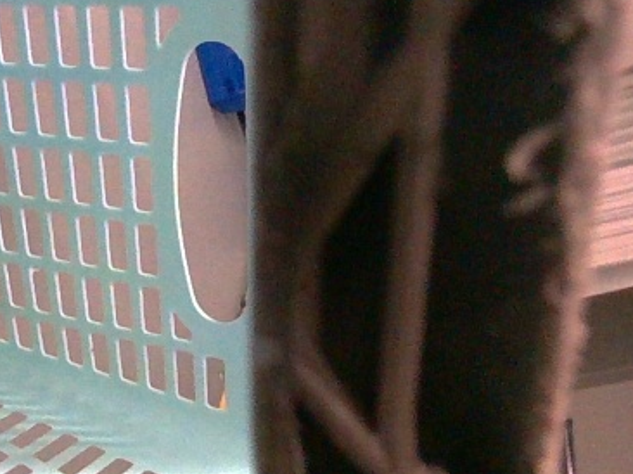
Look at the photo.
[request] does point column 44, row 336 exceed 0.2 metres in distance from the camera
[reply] Yes.
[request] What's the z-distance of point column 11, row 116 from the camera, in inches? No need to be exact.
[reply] 12 inches, roughly.
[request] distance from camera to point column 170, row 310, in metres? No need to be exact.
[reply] Around 0.30 metres.
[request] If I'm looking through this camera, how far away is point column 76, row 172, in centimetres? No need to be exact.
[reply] The camera is 29 centimetres from point column 76, row 172.
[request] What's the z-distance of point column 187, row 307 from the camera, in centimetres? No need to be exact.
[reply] It's 29 centimetres away.
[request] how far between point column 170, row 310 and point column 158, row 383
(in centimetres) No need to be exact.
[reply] My estimate is 4 centimetres.
